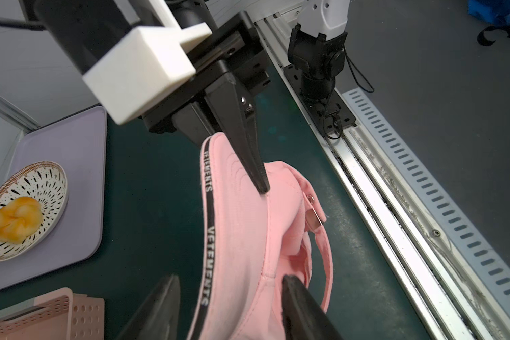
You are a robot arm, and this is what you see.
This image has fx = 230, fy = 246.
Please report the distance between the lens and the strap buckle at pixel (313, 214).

approx. 257 millimeters

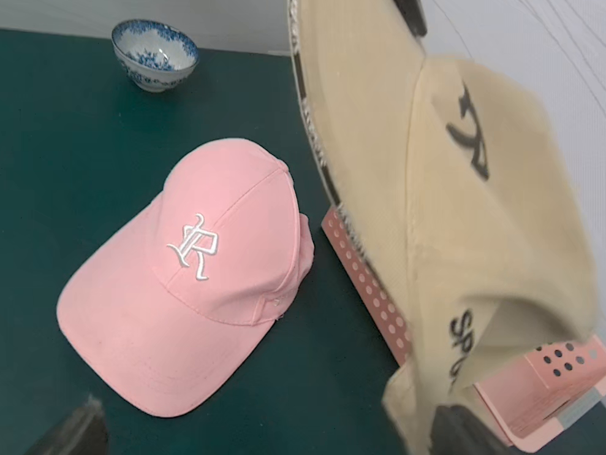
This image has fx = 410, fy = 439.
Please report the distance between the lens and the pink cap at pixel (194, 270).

approx. 343 millimeters

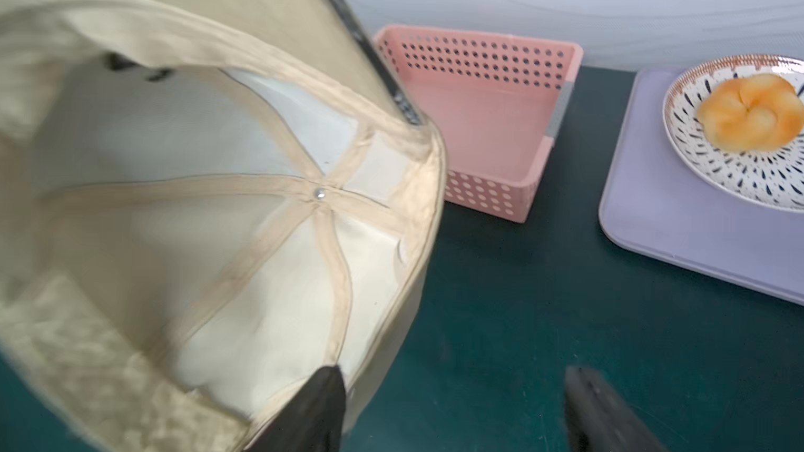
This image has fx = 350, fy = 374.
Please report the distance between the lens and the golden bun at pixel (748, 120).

approx. 379 millimeters

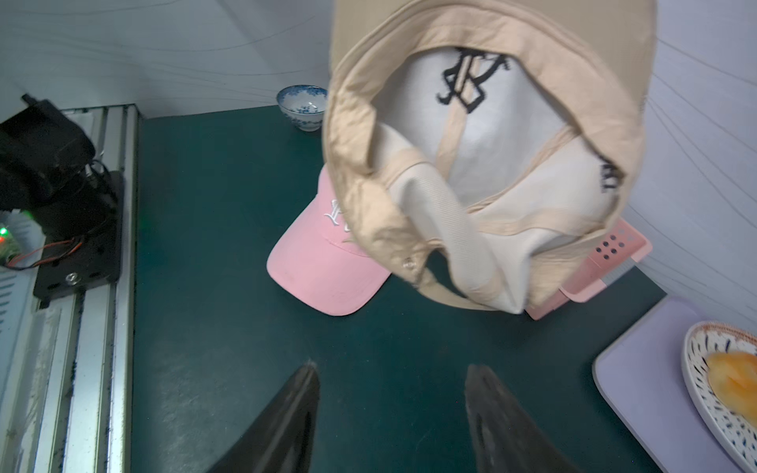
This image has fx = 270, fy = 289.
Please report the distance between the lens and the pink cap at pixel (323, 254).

approx. 370 millimeters

